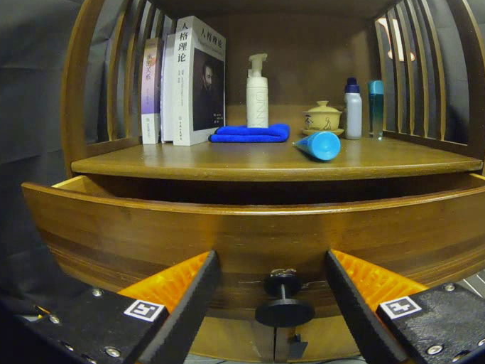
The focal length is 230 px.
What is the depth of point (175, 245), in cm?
13.9
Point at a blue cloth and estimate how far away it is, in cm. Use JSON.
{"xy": [229, 134], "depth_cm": 41.0}
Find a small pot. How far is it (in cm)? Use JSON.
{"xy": [321, 116], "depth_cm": 42.6}
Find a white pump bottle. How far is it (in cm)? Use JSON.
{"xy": [258, 84], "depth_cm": 43.6}
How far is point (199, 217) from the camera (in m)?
0.134
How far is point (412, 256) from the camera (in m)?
0.141
